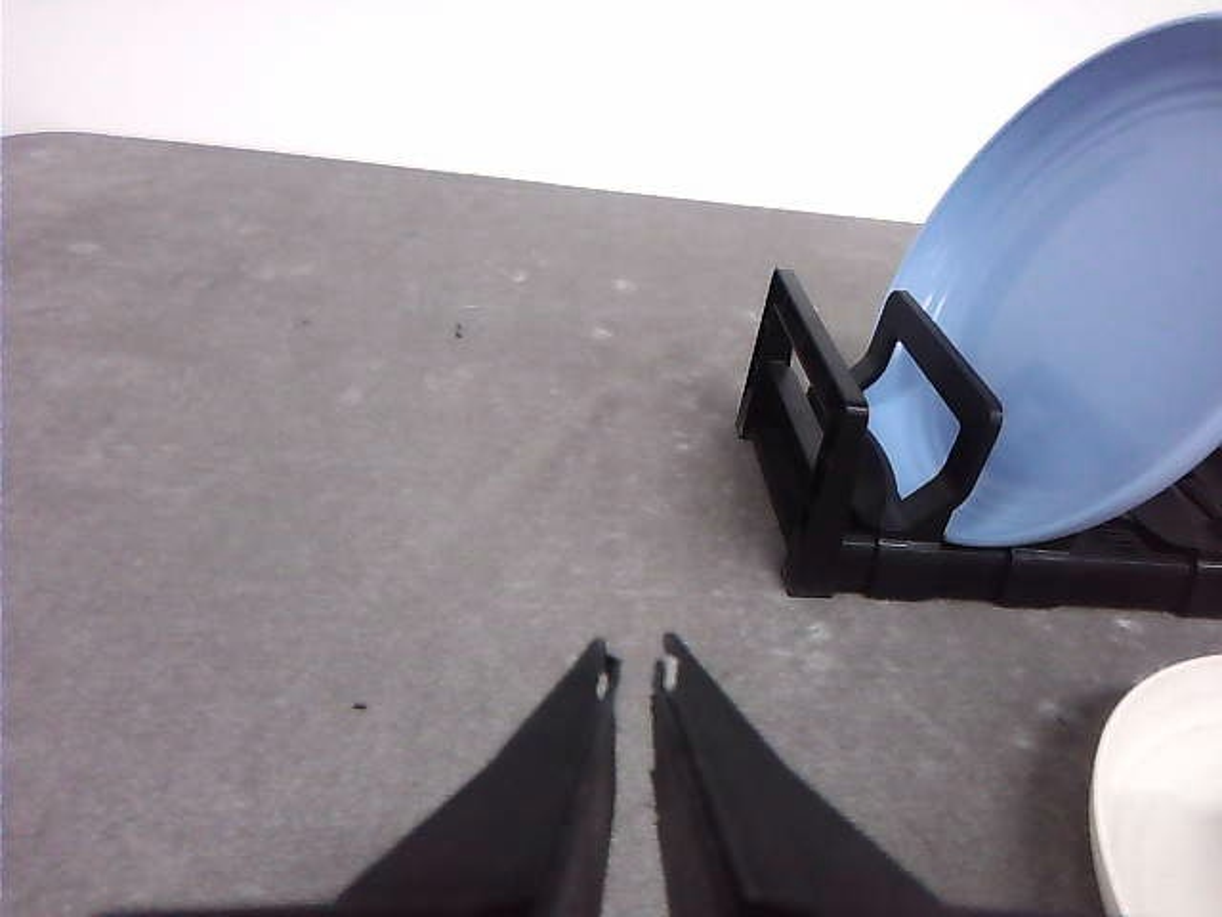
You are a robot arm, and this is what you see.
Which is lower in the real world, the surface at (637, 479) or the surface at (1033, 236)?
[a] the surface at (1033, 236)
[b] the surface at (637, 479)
b
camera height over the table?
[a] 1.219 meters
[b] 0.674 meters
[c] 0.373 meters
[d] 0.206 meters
d
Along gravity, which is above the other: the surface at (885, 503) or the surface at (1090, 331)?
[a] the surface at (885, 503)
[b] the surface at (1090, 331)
b
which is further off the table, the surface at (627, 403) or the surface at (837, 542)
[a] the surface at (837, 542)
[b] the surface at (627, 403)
a
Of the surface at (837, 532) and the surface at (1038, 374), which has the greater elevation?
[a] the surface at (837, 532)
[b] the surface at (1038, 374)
b
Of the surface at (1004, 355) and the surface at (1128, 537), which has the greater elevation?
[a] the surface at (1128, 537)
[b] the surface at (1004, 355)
b
